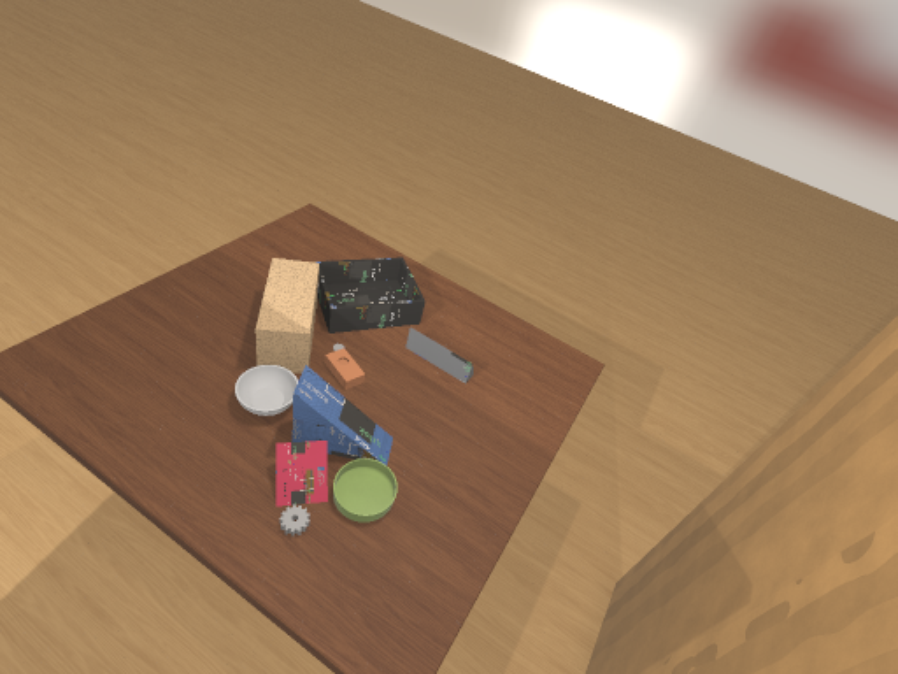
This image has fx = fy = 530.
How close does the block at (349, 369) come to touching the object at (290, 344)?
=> Roughly 25 millimeters.
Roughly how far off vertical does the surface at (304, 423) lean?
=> Roughly 0 degrees.
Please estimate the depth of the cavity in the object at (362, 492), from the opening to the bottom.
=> Roughly 16 millimeters.
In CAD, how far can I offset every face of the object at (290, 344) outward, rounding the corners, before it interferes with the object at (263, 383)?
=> Roughly 15 millimeters.
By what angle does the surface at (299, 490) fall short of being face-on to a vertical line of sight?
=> Roughly 34 degrees.
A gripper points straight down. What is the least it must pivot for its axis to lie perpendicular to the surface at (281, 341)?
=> Roughly 90 degrees.
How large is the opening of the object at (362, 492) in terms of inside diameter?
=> Roughly 83 millimeters.
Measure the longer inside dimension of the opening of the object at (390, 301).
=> Roughly 162 millimeters.
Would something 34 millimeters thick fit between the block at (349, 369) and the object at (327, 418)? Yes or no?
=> Yes.
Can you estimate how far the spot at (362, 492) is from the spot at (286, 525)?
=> Roughly 108 millimeters.
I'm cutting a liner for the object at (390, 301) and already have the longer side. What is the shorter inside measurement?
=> Roughly 123 millimeters.
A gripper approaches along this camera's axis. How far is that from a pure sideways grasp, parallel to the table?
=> Roughly 42 degrees.
